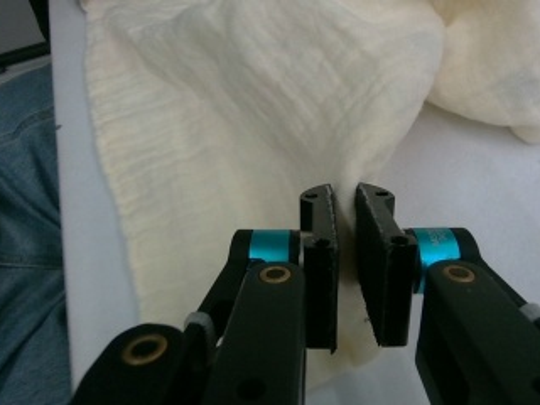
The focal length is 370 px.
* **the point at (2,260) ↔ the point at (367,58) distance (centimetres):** 26.8
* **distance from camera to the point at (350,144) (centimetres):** 12.0
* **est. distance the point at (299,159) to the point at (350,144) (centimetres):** 2.7
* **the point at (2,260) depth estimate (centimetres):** 26.3
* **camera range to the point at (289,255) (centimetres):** 8.2
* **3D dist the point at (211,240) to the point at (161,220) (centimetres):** 2.5
